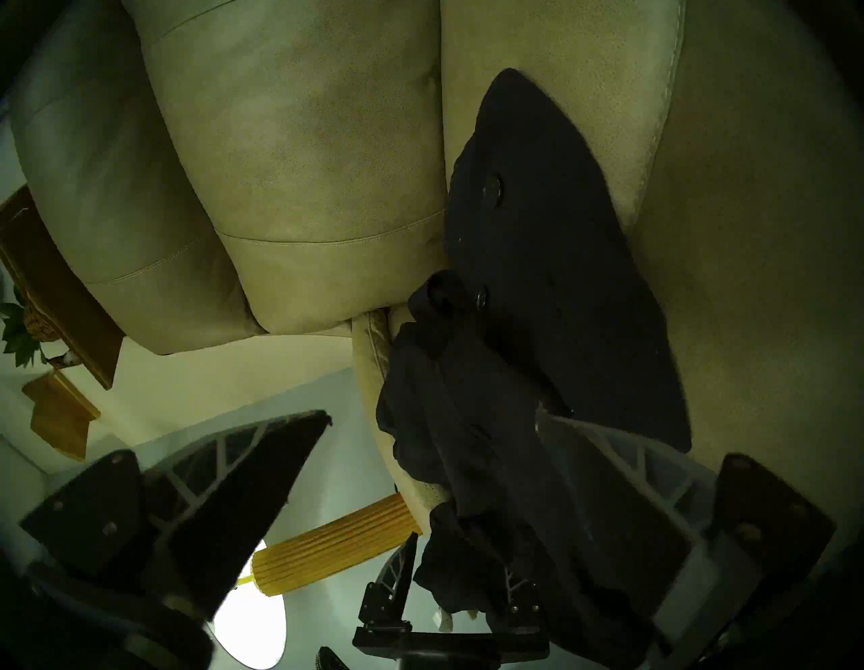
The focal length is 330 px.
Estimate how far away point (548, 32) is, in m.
0.16
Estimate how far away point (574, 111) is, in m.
0.17
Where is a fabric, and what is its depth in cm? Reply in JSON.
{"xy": [301, 108], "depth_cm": 31.5}
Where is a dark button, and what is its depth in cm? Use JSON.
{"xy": [493, 189], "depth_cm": 22.7}
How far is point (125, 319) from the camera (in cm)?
51.0
